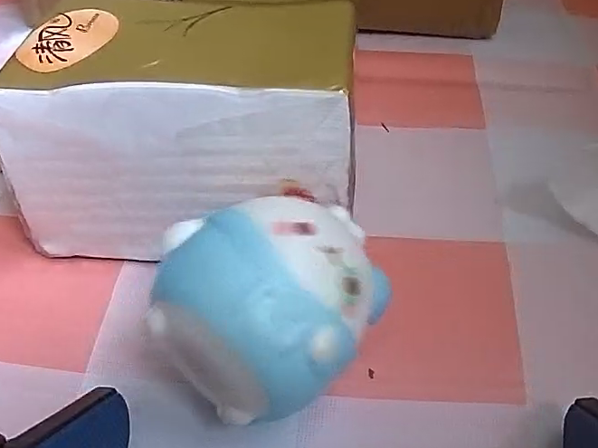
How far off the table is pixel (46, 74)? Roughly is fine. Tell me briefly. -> It's 6cm up.
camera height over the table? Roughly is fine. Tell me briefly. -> It's 14cm up.
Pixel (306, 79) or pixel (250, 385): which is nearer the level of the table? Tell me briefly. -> It's pixel (250, 385).
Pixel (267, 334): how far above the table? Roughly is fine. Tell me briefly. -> Its height is 4cm.
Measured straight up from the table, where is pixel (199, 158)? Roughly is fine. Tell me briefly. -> Its height is 4cm.
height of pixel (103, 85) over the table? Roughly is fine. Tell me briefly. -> Its height is 6cm.
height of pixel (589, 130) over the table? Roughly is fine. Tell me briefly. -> It's 0cm up.
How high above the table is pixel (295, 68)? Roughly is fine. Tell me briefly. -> Its height is 6cm.
